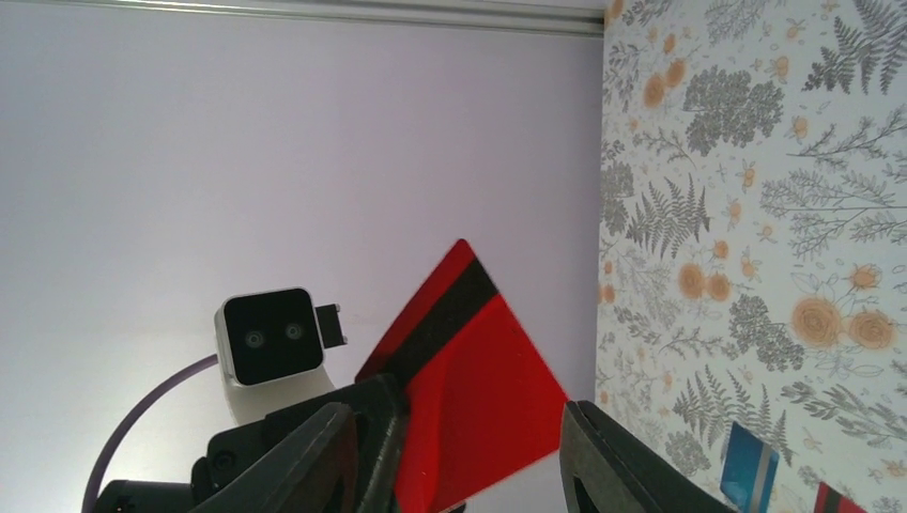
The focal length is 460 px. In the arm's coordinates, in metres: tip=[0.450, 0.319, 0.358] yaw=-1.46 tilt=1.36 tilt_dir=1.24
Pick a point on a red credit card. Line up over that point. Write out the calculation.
Red credit card: at (455, 350)
Where the gripper would land: (559, 415)
Error right in the picture ≈ -0.026 m
Error up in the picture ≈ 0.011 m
Picture right, in the arm's axes = (cos(yaw), sin(yaw)) = (cos(-1.46), sin(-1.46)) = (0.111, -0.994)
Picture up, in the arm's axes = (-sin(yaw), cos(yaw)) = (0.994, 0.111)
Move = error right × picture right + error up × picture up = -0.026 × (0.111, -0.994) + 0.011 × (0.994, 0.111) = (0.008, 0.027) m
Target = tip + move = (0.450, 0.319) + (0.008, 0.027) = (0.458, 0.346) m
Distance to move = √(0.008² + 0.027²) = 0.028 m
Lined up to begin with (within 0.02 m)? 0.028 ≥ 0.02, so no
